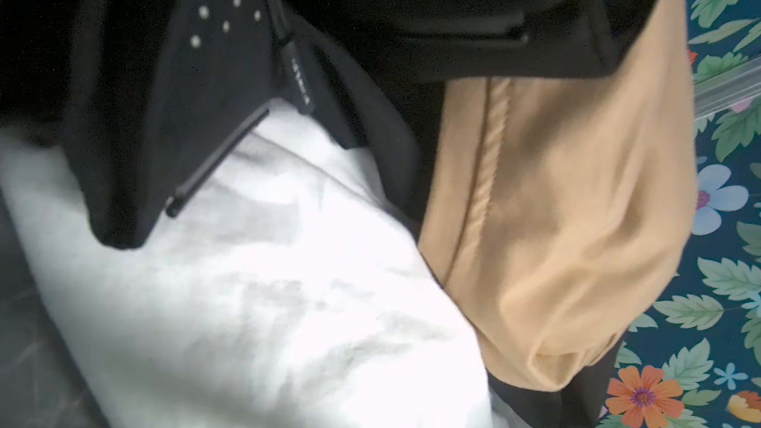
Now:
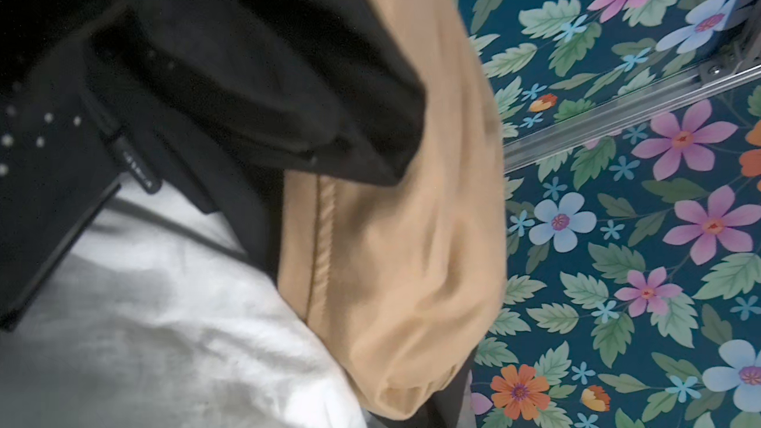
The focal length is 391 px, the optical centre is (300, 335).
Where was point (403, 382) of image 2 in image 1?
[557, 346]
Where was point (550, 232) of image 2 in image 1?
hidden
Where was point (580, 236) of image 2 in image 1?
[725, 215]
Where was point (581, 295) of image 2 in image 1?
[727, 284]
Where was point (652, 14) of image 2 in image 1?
out of view
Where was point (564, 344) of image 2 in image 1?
[703, 343]
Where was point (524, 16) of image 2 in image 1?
out of view
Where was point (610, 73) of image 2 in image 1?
out of view
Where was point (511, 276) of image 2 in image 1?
hidden
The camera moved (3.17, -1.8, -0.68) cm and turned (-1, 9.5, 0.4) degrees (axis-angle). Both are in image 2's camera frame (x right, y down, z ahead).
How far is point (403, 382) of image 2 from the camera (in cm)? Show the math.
In image 1: (557, 346)
Lens distortion: small
Corrected for the turn = (557, 346) rotated by (1, -9.5, -0.4) degrees = (473, 337)
Disparity in x = 473 − 403 = 70 px
Pixels from centre = 473 − 300 = 173 px
Depth = (focal length × move right − pixels from centre × move ahead) / disparity = (391 × 3.17 − 173 × (-0.68)) / 70 = (1239.47 − (-117.64)) / 70 = 1357.11 / 70 = 19.4 cm
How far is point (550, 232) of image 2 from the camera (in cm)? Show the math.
In image 1: hidden, so can't triangulate
Depth ≈ 63.7 cm
